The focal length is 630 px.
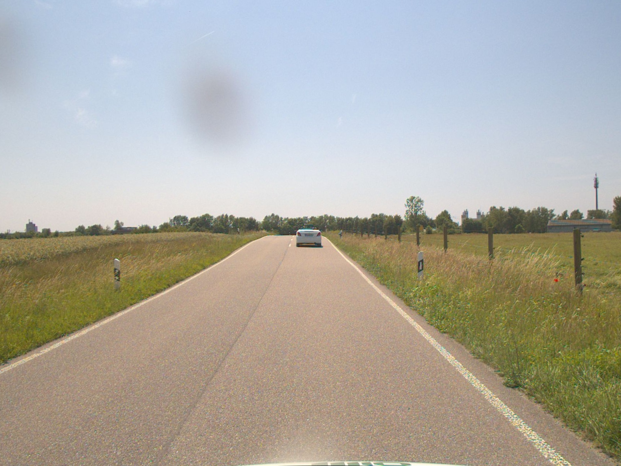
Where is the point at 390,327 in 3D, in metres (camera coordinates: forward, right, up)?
(9.83, 1.26, -1.41)

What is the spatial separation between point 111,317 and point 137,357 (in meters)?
4.28

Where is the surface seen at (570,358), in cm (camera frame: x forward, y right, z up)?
(618, 259, -119)

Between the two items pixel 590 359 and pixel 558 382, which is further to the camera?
pixel 590 359

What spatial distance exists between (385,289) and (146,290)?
234 inches

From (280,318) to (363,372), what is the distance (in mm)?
4151

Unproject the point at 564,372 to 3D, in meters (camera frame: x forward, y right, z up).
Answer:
(5.94, 2.43, -1.27)

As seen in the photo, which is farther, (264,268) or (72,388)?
(264,268)

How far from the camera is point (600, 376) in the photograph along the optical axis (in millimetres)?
5758

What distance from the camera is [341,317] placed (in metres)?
10.7

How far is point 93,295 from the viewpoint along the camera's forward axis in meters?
13.1

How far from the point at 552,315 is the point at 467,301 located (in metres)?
2.40

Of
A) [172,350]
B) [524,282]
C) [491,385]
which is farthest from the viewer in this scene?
[524,282]

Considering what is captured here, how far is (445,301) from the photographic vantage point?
11.2m

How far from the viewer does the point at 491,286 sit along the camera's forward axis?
13026mm

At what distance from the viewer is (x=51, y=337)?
31.1ft

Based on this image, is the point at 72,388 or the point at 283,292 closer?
the point at 72,388

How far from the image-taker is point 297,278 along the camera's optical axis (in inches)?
721

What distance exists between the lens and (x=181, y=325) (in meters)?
10.2

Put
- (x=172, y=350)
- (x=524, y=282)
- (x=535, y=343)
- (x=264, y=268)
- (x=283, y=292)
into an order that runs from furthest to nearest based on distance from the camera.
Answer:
(x=264, y=268), (x=283, y=292), (x=524, y=282), (x=172, y=350), (x=535, y=343)

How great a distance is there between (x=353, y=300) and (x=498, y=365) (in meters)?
6.22

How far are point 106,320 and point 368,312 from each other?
4746 millimetres

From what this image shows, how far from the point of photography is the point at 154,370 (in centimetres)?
697
